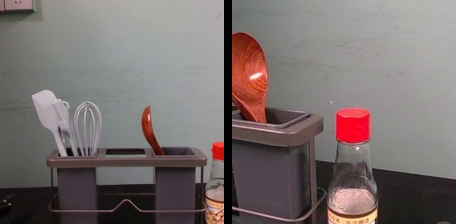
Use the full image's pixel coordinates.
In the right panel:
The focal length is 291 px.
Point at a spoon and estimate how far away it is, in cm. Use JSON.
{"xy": [242, 76], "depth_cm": 26.9}
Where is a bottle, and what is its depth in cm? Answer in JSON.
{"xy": [352, 214], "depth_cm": 24.6}
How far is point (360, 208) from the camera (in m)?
0.246
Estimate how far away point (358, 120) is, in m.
0.229
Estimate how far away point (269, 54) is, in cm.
84.4
